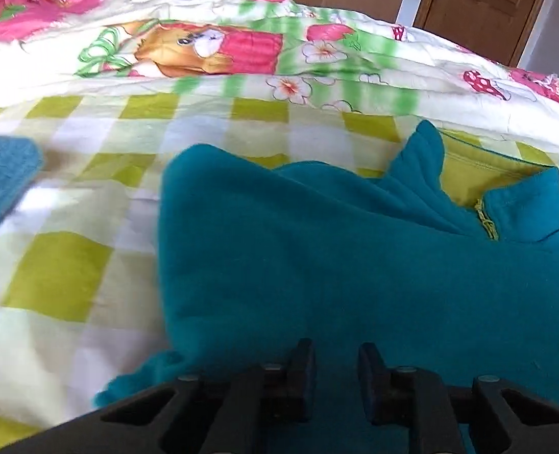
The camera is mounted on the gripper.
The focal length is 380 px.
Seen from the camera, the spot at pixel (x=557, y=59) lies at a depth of 1.992 m.
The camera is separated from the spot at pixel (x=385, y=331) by 0.166 m.
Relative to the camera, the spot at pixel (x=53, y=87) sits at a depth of 0.369 m.
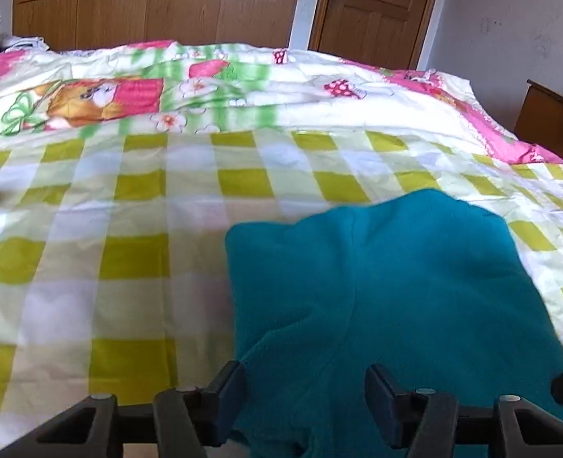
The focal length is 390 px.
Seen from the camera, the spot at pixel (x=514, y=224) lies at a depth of 0.421 m.
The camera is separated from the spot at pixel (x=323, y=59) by 1.079 m.
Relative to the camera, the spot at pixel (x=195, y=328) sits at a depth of 0.242 m.
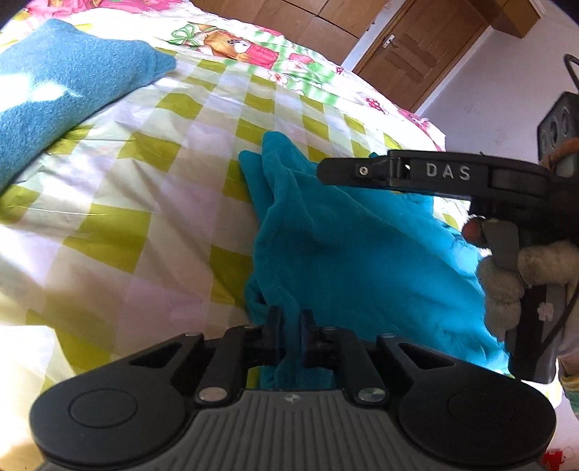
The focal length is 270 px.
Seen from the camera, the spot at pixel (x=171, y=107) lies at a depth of 0.275 m.
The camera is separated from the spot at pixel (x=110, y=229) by 0.161 m.
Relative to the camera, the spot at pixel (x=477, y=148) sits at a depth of 1.874 m.
